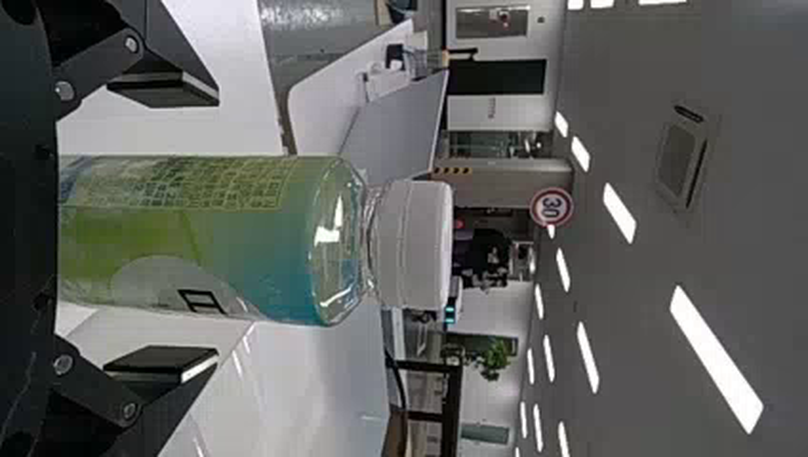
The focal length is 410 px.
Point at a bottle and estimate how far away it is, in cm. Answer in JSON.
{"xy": [227, 237], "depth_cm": 11.6}
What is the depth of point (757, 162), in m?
2.700
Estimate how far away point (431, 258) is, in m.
0.129
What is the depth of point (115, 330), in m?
0.198
